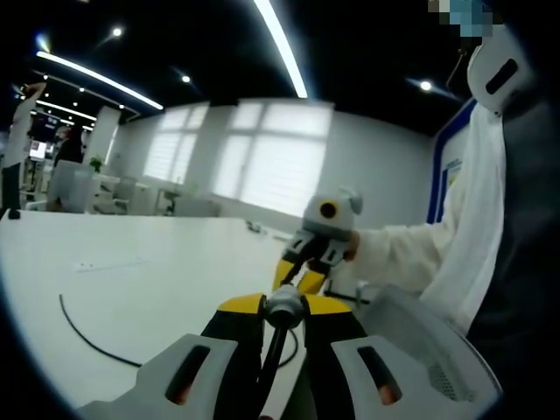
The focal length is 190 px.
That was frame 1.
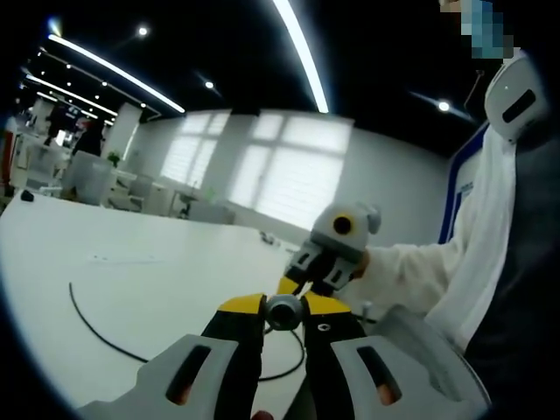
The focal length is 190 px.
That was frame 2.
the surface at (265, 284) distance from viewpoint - 28.3in
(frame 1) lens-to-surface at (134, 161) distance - 135.0in
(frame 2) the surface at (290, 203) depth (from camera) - 100.9in
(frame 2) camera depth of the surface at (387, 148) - 87.4in
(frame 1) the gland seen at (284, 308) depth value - 3.6in
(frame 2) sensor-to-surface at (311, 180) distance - 98.8in
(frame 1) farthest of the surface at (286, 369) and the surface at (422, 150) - the surface at (422, 150)
